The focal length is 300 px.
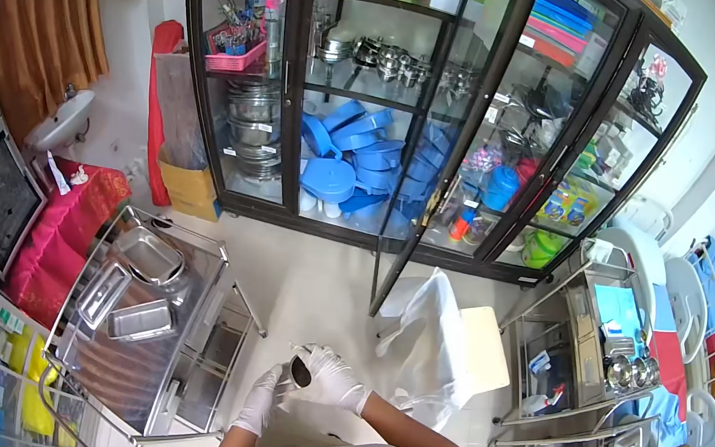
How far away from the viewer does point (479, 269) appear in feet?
5.241

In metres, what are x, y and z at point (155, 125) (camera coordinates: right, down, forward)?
(-1.281, -0.613, 1.469)

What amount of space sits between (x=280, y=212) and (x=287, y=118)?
676 millimetres

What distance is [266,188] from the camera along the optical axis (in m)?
1.586

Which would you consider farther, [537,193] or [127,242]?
[537,193]

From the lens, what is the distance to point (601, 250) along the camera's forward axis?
101.8 centimetres

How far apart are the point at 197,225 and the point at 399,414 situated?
5.891 feet

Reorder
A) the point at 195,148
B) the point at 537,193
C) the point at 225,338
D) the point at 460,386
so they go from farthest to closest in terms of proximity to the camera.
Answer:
the point at 225,338
the point at 195,148
the point at 537,193
the point at 460,386

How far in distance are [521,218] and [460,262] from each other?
1.563 ft

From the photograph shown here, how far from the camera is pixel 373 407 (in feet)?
1.324

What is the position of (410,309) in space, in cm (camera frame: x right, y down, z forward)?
(17.4, 28.6, 93.9)

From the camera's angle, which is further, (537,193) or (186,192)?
(186,192)

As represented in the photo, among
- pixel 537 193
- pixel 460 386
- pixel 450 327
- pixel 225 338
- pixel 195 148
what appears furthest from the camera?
pixel 225 338

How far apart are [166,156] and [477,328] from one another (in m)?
1.997

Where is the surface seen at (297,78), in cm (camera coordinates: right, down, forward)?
(-21.7, -51.9, 95.6)

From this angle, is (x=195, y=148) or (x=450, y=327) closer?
(x=450, y=327)

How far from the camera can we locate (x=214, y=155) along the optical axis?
141.7cm

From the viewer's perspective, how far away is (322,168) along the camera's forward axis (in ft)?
4.886

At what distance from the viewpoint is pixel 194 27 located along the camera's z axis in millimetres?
825

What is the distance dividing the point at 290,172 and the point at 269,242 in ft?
2.194

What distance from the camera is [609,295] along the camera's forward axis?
0.870m

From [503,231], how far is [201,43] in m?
1.611

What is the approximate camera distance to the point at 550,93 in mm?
1623
